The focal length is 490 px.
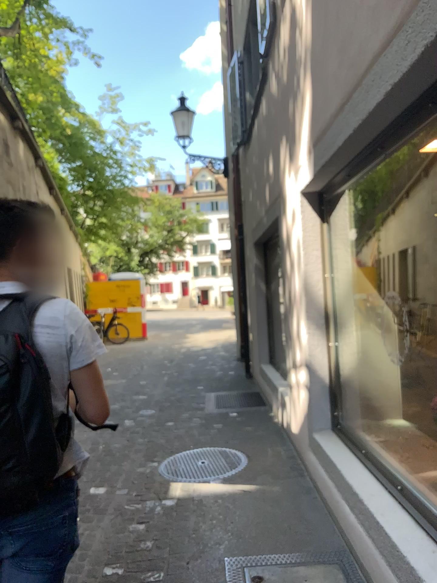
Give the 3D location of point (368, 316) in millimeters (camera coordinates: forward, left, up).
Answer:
(2521, -765, -137)

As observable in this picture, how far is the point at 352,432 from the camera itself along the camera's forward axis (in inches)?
121

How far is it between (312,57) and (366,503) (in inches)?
95.2

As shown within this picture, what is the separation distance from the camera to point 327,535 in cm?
271

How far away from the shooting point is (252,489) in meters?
3.42

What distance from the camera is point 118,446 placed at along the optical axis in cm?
465

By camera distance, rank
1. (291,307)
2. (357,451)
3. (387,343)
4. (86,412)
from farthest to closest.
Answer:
(291,307)
(357,451)
(387,343)
(86,412)

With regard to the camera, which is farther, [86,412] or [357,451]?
[357,451]

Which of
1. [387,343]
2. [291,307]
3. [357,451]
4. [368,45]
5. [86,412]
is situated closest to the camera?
[86,412]

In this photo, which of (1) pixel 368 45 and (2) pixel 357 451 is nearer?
(1) pixel 368 45

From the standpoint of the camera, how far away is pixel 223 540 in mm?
2758

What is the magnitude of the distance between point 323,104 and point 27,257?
1.84 meters

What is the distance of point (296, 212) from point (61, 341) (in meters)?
2.59

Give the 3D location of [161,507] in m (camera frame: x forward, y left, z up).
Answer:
(3.23, 0.38, -1.43)

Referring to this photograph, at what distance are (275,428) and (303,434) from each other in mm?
1081

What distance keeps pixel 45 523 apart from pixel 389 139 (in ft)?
6.44

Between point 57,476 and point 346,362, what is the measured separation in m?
2.33

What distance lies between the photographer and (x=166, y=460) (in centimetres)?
412

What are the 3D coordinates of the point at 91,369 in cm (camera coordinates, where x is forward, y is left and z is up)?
(140, 37, -22)

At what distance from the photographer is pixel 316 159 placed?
2.82 metres

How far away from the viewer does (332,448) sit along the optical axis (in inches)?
120

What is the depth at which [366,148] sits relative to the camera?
2.34 meters
